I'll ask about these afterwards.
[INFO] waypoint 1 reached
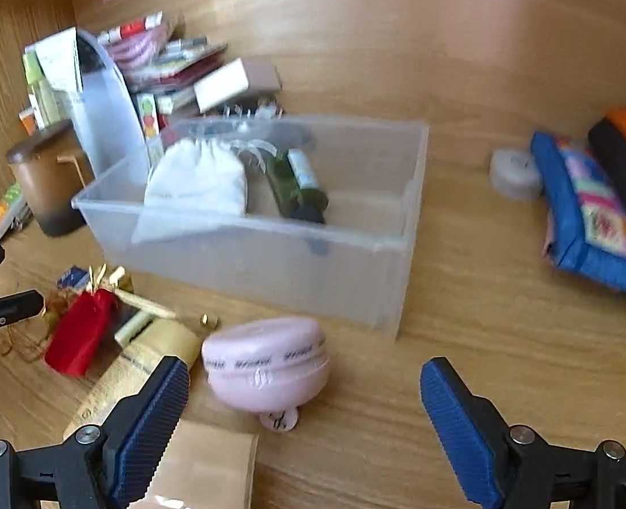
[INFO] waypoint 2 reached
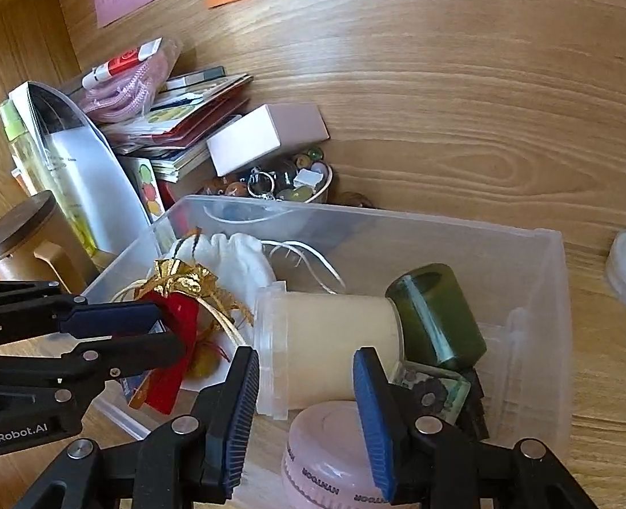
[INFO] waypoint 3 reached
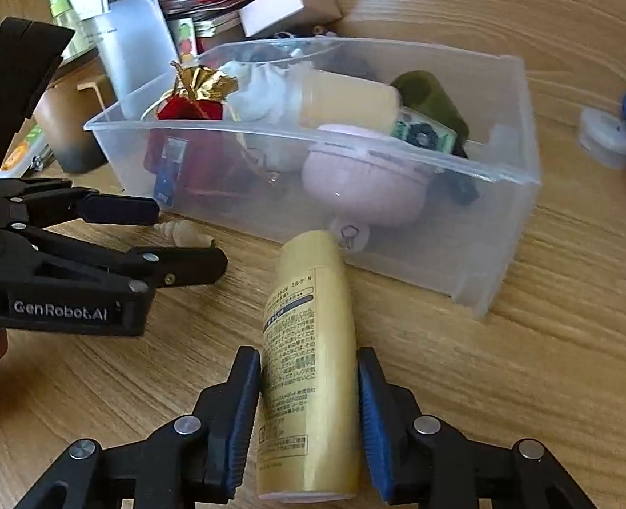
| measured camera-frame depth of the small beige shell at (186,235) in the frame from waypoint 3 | 193 mm |
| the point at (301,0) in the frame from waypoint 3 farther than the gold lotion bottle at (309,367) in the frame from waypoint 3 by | 155 mm |
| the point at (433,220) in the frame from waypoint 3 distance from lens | 127 mm |
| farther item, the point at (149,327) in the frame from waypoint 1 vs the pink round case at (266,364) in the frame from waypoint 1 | The point at (149,327) in the frame from waypoint 1 |
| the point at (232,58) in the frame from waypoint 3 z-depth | 285 mm |
